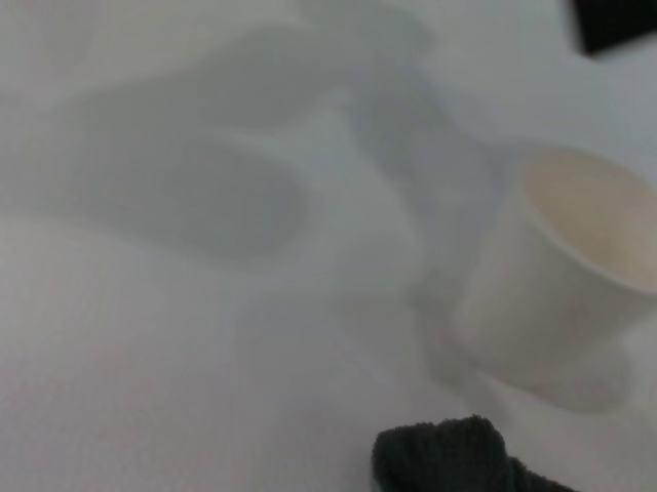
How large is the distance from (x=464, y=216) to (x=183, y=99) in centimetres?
15.6

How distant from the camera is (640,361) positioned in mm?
291

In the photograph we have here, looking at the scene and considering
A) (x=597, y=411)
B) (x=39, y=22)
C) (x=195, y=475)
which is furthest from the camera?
(x=39, y=22)

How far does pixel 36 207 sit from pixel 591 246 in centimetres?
21.6

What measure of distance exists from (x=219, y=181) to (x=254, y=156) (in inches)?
1.07

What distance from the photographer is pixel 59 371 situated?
0.208m

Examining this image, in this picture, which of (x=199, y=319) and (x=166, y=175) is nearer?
(x=199, y=319)

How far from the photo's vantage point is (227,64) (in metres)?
0.347

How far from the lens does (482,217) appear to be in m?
0.326

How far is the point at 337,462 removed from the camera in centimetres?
21.6

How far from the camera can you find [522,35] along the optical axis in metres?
0.484

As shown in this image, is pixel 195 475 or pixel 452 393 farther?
pixel 452 393

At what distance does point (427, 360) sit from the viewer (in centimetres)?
25.5

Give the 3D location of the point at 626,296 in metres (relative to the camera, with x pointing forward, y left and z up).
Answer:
(0.201, -0.093, -0.016)

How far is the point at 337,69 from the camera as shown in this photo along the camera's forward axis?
14.83 inches

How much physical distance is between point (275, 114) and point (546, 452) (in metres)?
0.208

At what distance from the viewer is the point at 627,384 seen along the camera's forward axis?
27.9 centimetres

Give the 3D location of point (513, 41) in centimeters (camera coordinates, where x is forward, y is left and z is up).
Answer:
(47.3, -13.4, 15.6)

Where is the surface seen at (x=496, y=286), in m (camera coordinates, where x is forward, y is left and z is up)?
(0.223, -0.057, -0.014)

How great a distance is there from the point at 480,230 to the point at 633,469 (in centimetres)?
12.8

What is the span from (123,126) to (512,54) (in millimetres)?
295

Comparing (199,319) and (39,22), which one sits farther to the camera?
(39,22)

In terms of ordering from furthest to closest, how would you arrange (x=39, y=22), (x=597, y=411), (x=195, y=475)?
(x=39, y=22), (x=597, y=411), (x=195, y=475)
